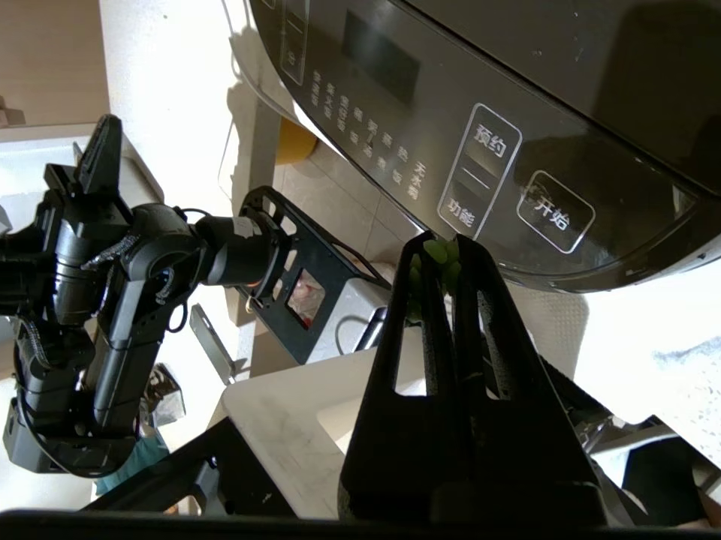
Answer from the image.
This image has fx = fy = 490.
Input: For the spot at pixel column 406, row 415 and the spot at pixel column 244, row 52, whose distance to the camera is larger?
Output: The spot at pixel column 244, row 52 is farther.
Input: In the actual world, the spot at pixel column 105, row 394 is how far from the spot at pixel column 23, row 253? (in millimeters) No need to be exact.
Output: The distance is about 169mm.
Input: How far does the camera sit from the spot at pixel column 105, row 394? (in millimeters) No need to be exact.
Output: Looks like 513mm.
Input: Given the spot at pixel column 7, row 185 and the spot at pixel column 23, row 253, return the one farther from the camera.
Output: The spot at pixel column 7, row 185, I'd say.
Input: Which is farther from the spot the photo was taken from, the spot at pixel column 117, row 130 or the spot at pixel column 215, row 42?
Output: That's the spot at pixel column 215, row 42.
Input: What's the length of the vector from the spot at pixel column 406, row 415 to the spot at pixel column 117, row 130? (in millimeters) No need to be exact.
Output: About 416mm apart.
